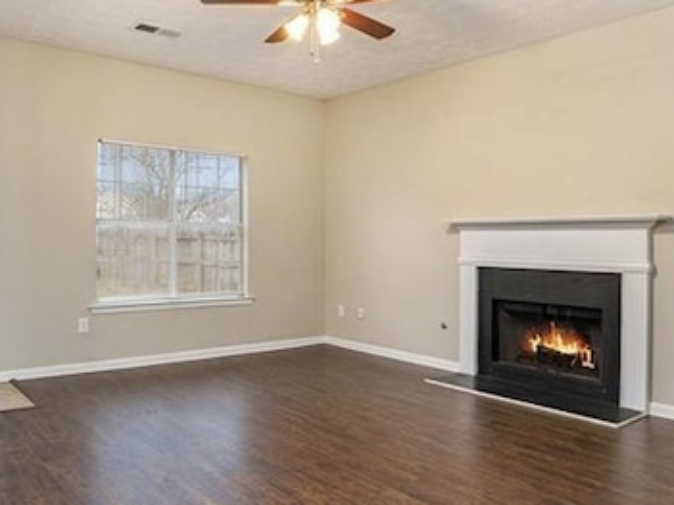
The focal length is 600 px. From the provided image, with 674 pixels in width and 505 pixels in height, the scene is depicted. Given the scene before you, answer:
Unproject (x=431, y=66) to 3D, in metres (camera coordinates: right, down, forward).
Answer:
(0.84, -1.72, 5.57)

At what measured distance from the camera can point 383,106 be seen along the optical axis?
6229 millimetres

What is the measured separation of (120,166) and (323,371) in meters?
2.67

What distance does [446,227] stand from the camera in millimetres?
5674

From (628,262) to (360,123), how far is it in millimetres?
3085

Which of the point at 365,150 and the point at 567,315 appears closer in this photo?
the point at 567,315

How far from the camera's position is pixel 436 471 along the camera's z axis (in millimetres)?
3213

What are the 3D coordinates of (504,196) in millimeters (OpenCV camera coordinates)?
(1406, -483, 5280)

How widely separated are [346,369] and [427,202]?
1.76 meters

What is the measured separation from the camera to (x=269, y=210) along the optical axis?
6432mm

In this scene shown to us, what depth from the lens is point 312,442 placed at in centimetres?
357

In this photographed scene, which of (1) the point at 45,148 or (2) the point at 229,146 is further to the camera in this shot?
(2) the point at 229,146

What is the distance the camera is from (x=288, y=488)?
2904 mm

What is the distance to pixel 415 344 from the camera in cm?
594

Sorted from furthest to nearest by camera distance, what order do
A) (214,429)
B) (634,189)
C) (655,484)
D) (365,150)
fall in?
(365,150) → (634,189) → (214,429) → (655,484)

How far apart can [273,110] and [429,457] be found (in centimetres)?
420

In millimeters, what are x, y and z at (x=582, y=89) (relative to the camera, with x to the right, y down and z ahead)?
(1861, -1257, 4764)

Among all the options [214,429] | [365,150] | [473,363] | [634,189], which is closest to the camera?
[214,429]

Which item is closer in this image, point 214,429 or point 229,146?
point 214,429

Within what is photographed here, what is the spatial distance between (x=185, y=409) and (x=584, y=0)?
3887 mm

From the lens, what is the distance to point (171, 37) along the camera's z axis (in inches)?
184

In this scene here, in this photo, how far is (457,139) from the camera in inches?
220

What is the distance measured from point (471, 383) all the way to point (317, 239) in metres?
2.54
